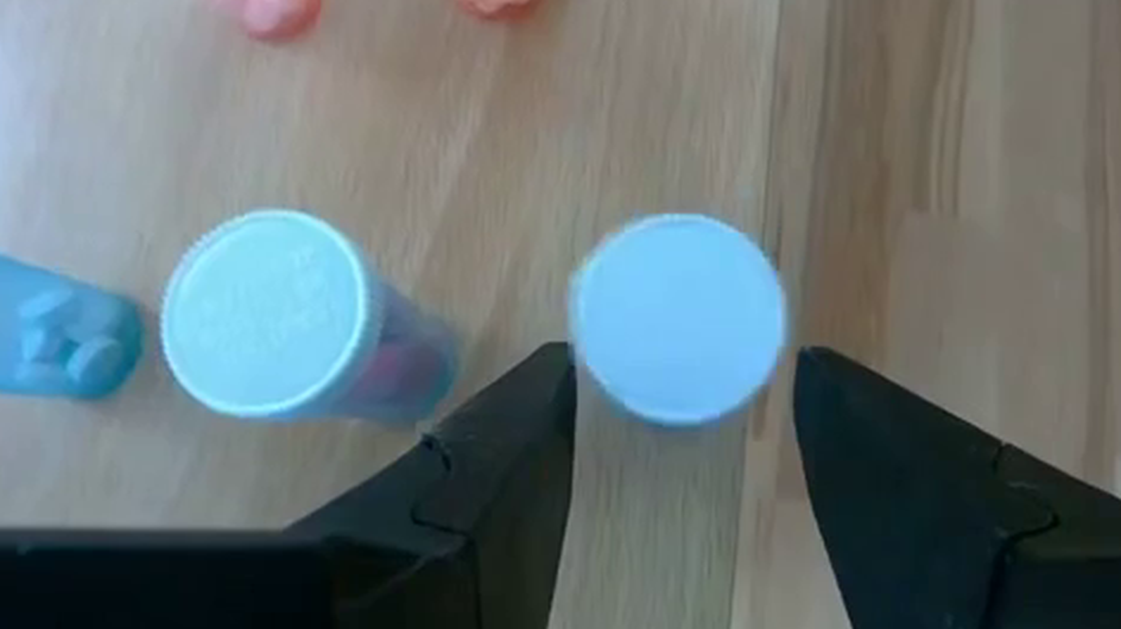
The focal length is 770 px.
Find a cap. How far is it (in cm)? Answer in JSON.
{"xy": [680, 316], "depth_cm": 9.8}
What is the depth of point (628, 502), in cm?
14.6
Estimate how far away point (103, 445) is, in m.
0.149
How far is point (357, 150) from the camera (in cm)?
16.5
